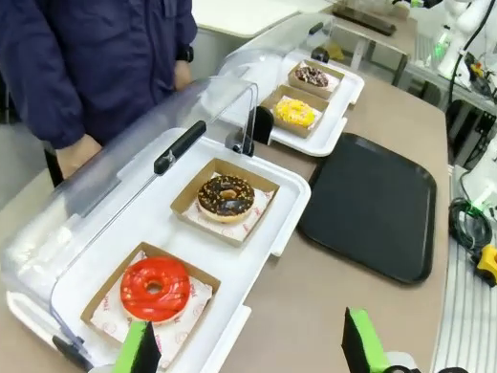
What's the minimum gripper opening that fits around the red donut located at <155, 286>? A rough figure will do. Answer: A gripper closing on the red donut located at <155, 286> needs an opening of about 4 in.
